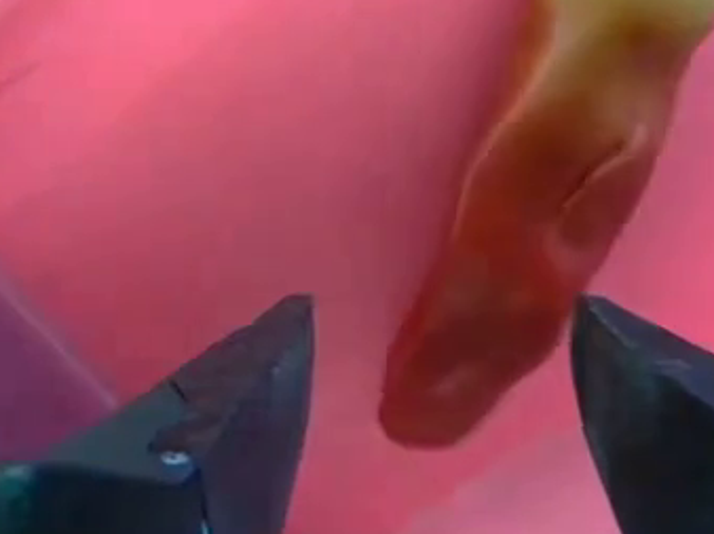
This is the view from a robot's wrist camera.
In the tool frame, the pepper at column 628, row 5's up/down displacement from the approach line is 0.05 m up.
Counting only the direction the gripper points, the pepper is ahead of the jaw tips by 0.02 m.
Seen from the wrist camera, the pepper is offset from the fingertips by 0.04 m to the right.
